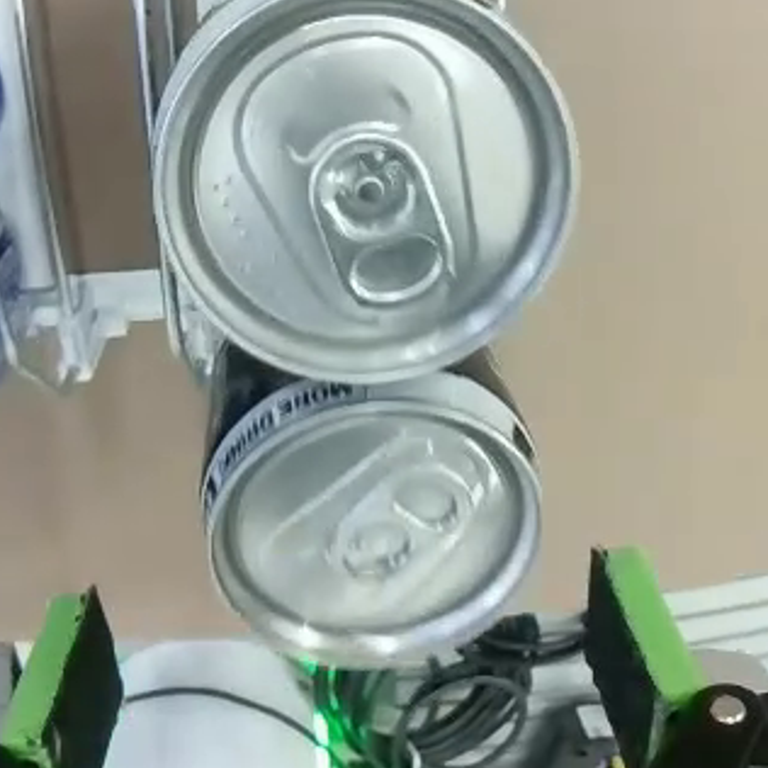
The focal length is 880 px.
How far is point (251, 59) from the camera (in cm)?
10.3
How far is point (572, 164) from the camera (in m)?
0.111
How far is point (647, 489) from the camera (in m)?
0.320
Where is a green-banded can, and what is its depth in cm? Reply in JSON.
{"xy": [365, 161], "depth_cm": 11.0}
